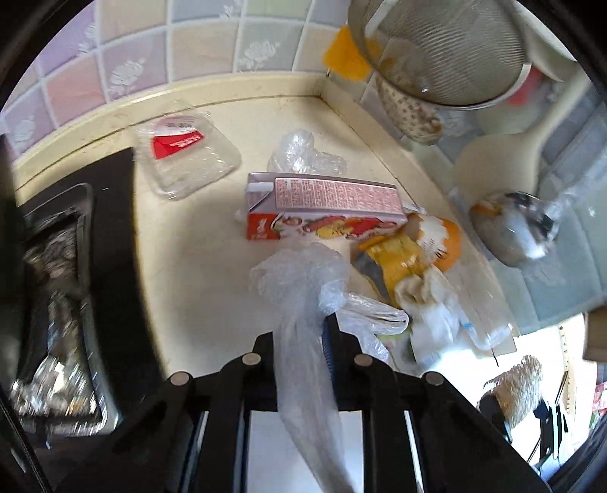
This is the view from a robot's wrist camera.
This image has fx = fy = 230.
### Which is more close to camera, the spot at pixel (431, 78) or the spot at pixel (128, 125)?
the spot at pixel (431, 78)

### Which is nearer to us in this shot, the spot at pixel (417, 98) or the spot at pixel (467, 112)?
the spot at pixel (417, 98)

### the depth at the spot at pixel (361, 237)?
22.0 centimetres

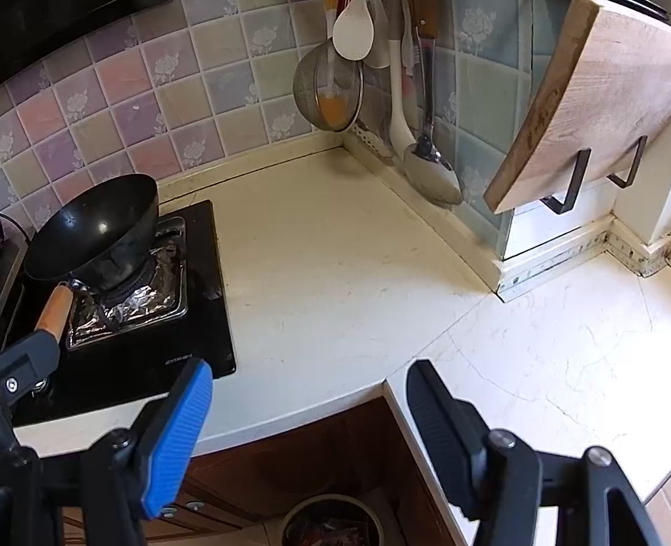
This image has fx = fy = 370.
### Which is more close to camera, the spot at pixel (279, 193) or the spot at pixel (194, 253)?
the spot at pixel (194, 253)

### Which is nearer to us in this shot, the spot at pixel (61, 464) or the spot at pixel (71, 379)?
the spot at pixel (61, 464)

### the depth at the spot at pixel (150, 192)?
49.0 centimetres

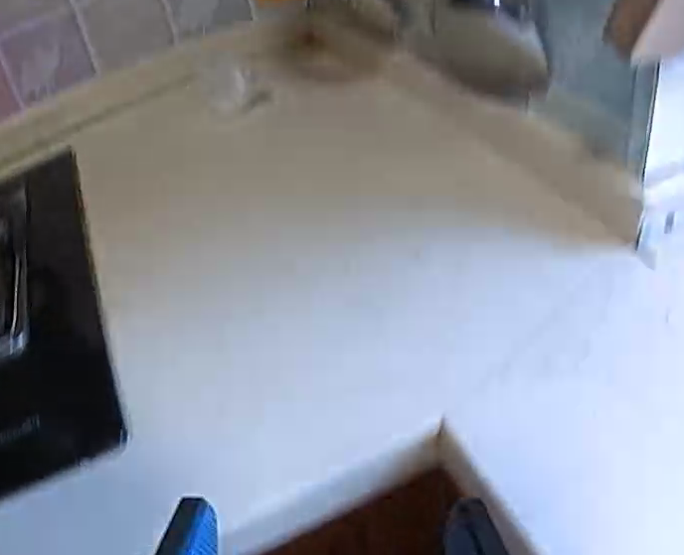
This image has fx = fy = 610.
### Which is more close to camera, the spot at pixel (200, 463) or the spot at pixel (107, 321)?
the spot at pixel (200, 463)

### Which is nearer to us in this shot, the spot at pixel (89, 16) or the spot at pixel (176, 423)?
the spot at pixel (176, 423)

### the depth at the spot at pixel (17, 175)?
58.3 centimetres

